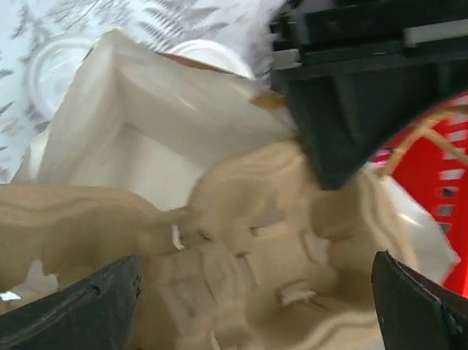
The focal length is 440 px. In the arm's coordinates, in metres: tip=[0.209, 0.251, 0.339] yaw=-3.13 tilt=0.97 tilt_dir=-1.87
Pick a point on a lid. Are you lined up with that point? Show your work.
Lid: at (53, 65)
Spot straight below the gripper: (225, 257)
Gap right in the image ≈ -0.075 m
Gap up in the image ≈ 0.166 m
Image right, in the arm's axes = (cos(yaw), sin(yaw)) = (cos(-3.13), sin(-3.13)) = (-1.000, -0.012)
Image up, in the arm's axes = (-sin(yaw), cos(yaw)) = (0.012, -1.000)
Move = gap right * image right + gap up * image up = -0.075 * (-1.000, -0.012) + 0.166 * (0.012, -1.000) = (0.077, -0.165) m
Goal = tip + move = (0.209, 0.251) + (0.077, -0.165) = (0.286, 0.086) m
Distance to move = sqrt(0.077^2 + (-0.165)^2) = 0.182 m
Lined up (within 0.02 m)? 0.182 >= 0.02, so no
